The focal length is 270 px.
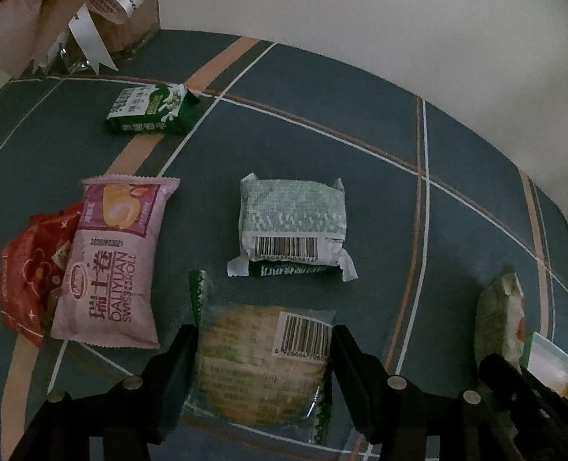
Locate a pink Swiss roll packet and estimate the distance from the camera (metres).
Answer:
[112,262], 0.116 metres

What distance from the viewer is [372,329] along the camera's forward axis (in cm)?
15.8

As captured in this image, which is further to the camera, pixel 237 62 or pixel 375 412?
pixel 237 62

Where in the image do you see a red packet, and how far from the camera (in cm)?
[28,276], 9.9 cm

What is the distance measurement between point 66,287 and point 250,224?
107mm

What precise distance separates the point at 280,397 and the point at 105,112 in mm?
272

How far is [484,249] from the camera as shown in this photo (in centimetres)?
20.6

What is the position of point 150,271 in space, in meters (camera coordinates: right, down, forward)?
(-0.070, 0.021, 0.131)

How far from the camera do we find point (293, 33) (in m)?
0.285

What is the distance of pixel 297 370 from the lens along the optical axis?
0.088 m

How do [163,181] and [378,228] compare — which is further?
[378,228]

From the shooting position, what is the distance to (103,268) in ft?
0.371

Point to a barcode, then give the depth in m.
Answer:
[304,337], 0.096 m

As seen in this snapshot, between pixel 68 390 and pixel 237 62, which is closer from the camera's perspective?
pixel 68 390

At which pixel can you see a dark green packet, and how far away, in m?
(152,110), 0.178 m

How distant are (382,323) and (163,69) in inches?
12.63

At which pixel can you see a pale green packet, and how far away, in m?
(294,227), 0.150 m

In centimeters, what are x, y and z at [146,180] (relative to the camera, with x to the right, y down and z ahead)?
(-8.6, -3.4, 15.5)

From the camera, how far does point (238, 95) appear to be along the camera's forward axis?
0.233 m

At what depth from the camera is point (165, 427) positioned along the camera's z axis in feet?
0.181

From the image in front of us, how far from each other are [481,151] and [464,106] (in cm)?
6.5

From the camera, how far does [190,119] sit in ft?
0.652
